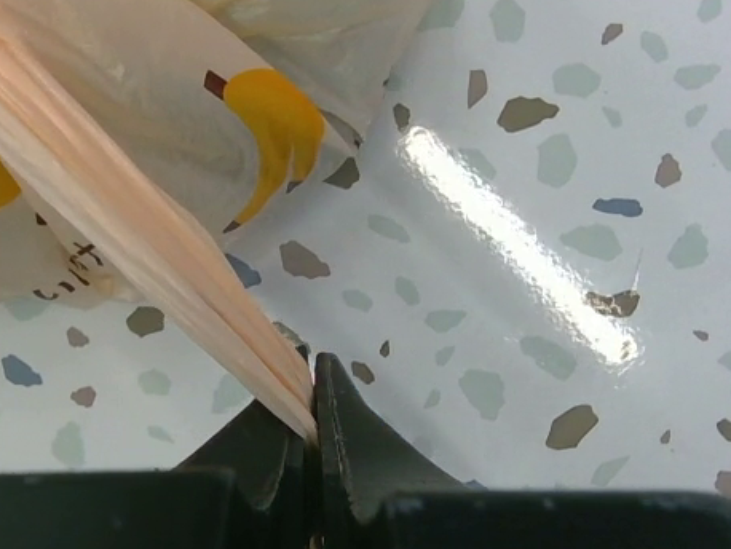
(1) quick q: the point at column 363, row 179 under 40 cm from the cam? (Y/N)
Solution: Y
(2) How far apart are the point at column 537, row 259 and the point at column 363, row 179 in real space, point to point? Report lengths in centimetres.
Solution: 7
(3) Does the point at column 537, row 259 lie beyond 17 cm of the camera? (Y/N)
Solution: Y
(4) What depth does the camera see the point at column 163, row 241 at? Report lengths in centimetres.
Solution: 10
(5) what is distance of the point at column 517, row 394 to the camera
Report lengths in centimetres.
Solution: 23
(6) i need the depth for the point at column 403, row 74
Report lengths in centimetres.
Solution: 23
